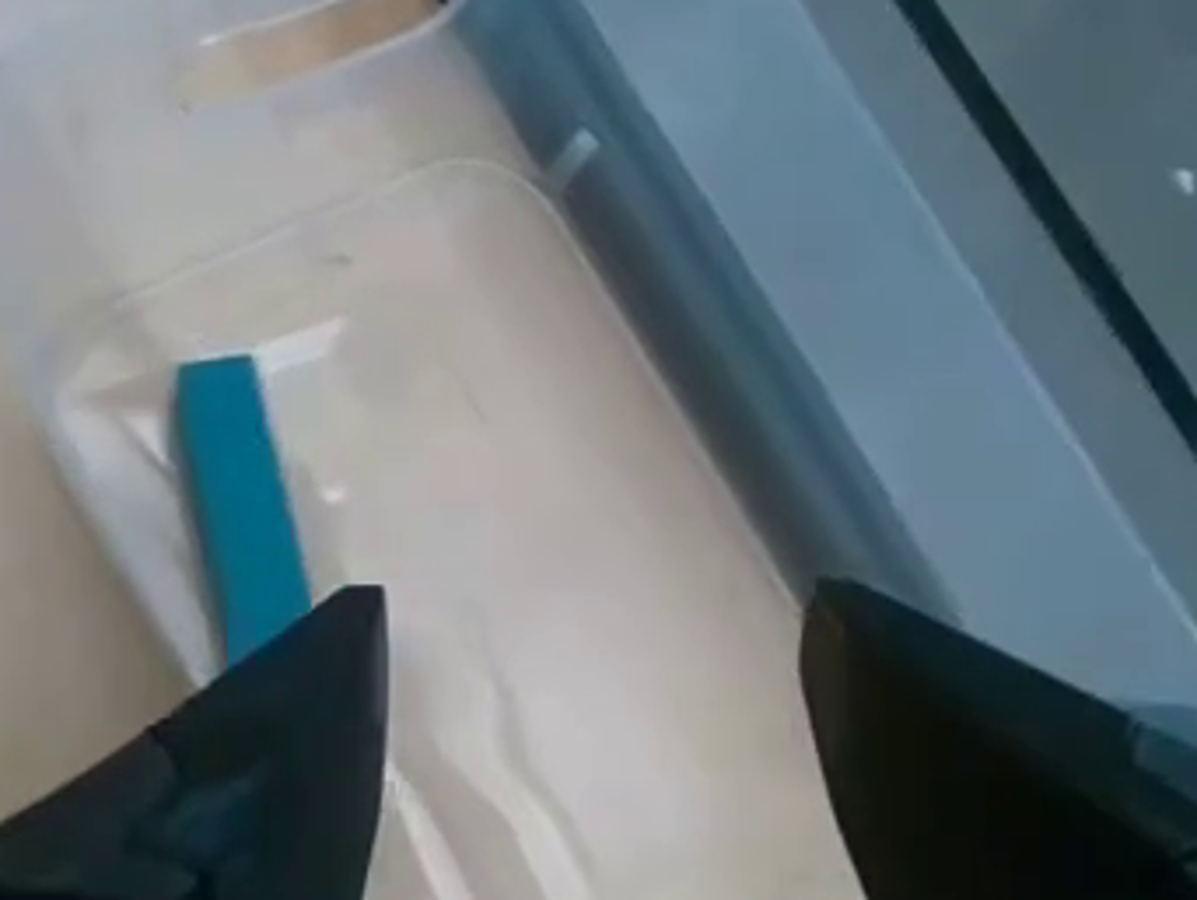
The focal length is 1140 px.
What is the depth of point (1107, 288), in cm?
160.8
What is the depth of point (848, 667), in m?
0.09
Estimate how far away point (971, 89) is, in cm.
161.9
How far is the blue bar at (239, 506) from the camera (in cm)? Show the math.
Physical size ≈ 1.7 cm
Edge pixels: (191, 518), (290, 495)
Size in pixels = √((290 - 191)² + (518 - 495)²) = 102 px
Depth = focal length · physical size / size in pixels = 1140 · 1.7 / 102 = 19.0 cm
